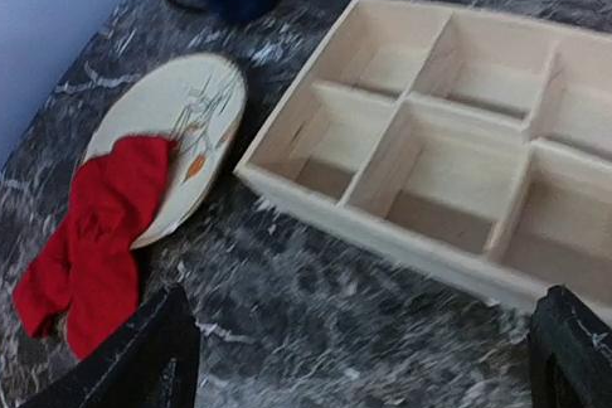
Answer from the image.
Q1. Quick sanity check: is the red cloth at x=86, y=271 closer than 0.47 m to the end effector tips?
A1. Yep.

